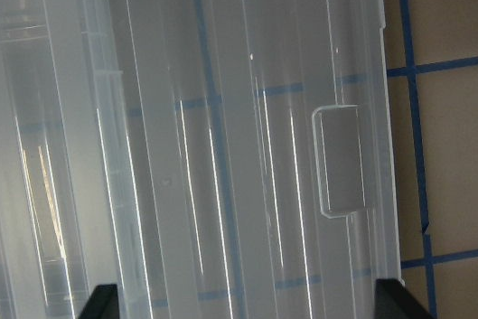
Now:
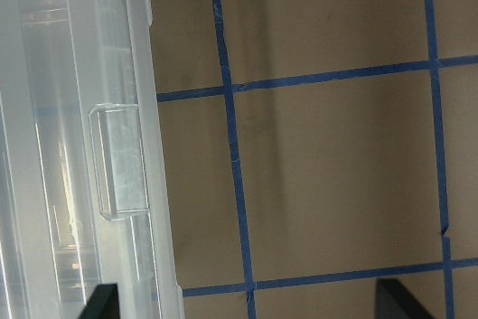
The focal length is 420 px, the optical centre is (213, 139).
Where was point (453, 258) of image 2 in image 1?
[434, 255]
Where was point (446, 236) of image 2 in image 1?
[427, 233]
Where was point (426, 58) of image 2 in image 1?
[404, 64]
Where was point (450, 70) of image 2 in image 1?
[426, 76]
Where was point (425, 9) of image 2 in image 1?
[400, 16]
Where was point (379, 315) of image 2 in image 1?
on the gripper
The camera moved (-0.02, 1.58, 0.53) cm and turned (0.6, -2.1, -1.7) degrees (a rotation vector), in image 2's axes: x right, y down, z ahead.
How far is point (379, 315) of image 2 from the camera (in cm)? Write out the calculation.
In image 1: it moves with the camera, so can't triangulate
Depth ≈ 14.1 cm
